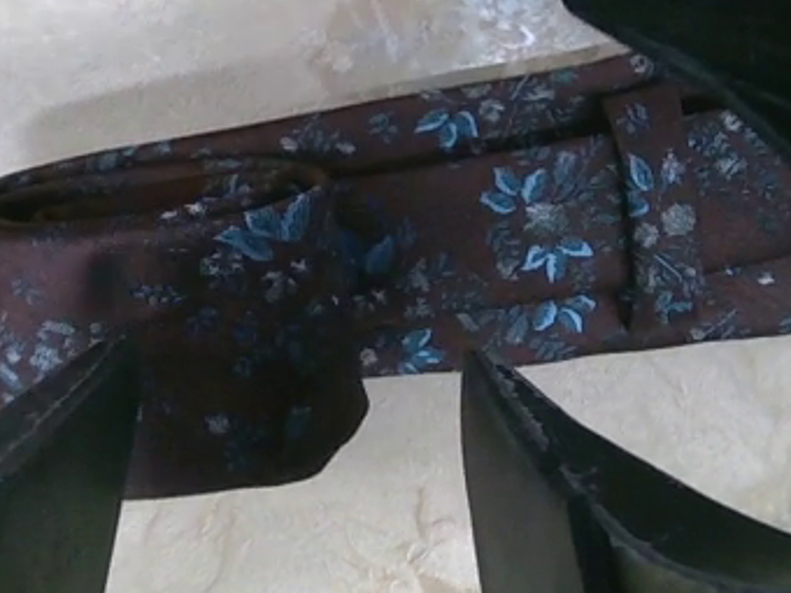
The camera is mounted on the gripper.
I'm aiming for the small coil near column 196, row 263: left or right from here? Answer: left
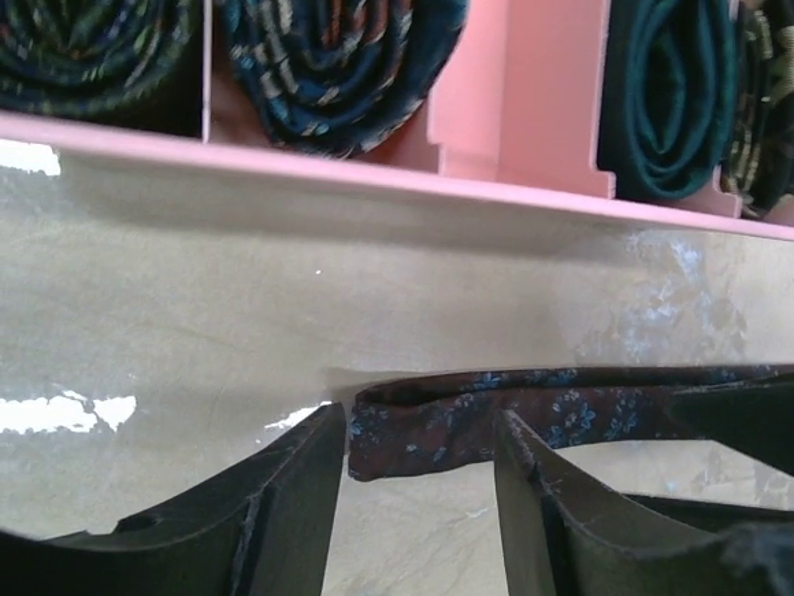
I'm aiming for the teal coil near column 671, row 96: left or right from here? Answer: right
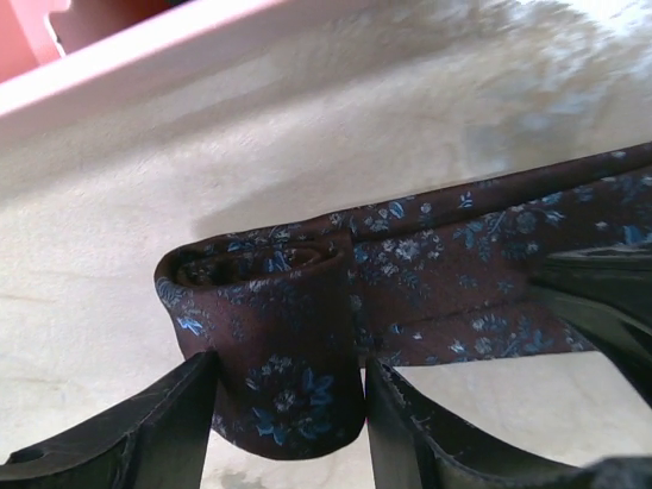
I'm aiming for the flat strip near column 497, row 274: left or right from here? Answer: right
